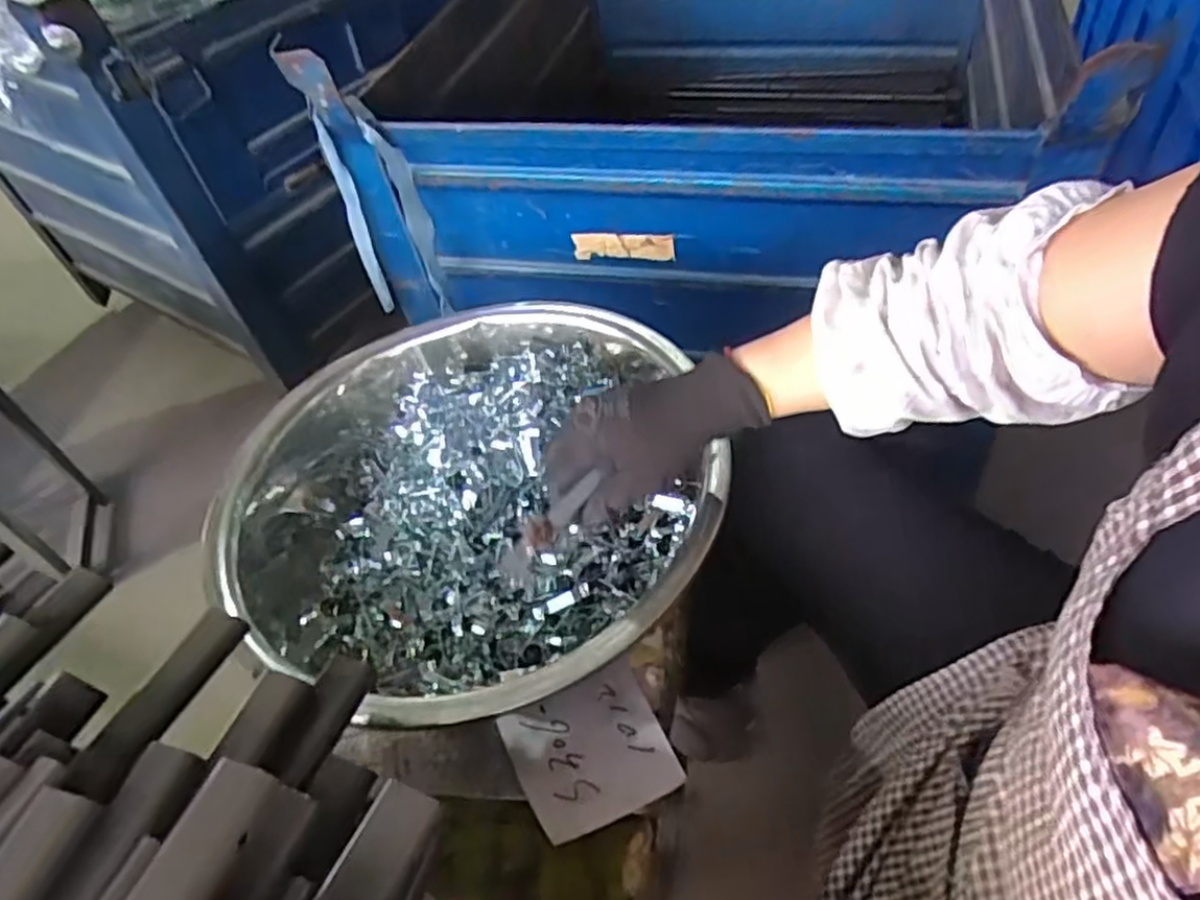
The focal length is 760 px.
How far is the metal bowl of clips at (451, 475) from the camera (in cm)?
60.5
